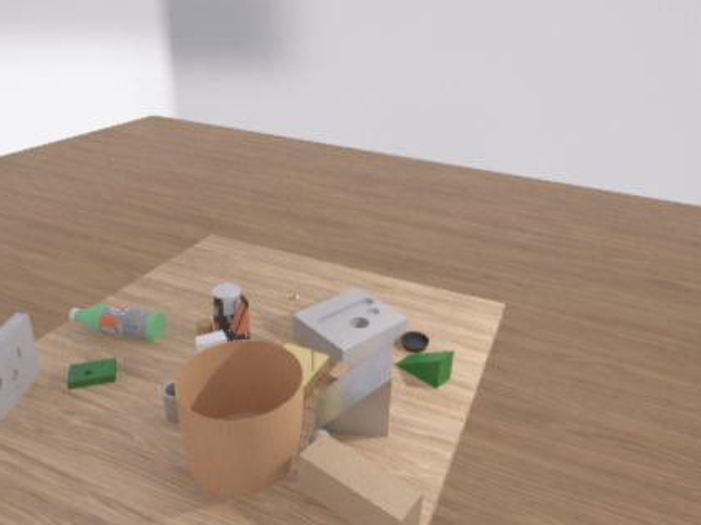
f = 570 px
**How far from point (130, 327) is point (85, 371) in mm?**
138 millimeters

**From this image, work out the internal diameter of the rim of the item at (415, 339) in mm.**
62 millimeters

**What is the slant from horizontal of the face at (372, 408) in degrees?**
90 deg

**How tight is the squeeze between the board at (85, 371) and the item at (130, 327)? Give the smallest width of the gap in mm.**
74 millimeters

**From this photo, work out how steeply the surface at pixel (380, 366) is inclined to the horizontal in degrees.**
45 deg

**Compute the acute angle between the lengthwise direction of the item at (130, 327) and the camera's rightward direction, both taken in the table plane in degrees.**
12 deg

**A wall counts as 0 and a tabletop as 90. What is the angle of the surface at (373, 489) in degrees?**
89 deg

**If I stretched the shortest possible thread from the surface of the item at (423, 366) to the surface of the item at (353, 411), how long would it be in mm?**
93 millimeters

